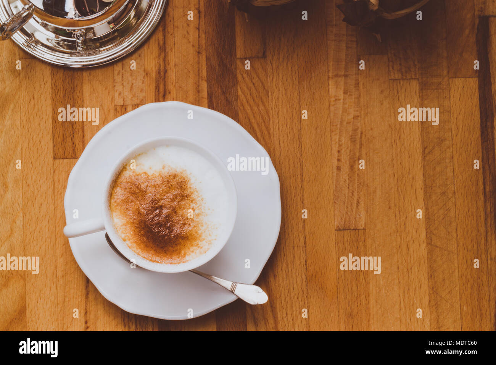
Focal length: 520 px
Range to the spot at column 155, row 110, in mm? Approx. 370 mm
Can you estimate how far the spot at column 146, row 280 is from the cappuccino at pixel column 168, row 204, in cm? Approx. 6.3 cm
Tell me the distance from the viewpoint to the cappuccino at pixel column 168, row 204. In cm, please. Approx. 35.1 cm
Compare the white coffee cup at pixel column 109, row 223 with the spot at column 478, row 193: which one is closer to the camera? The white coffee cup at pixel column 109, row 223
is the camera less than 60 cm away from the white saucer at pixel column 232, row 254 Yep
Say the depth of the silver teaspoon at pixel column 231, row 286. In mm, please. Approx. 361 mm
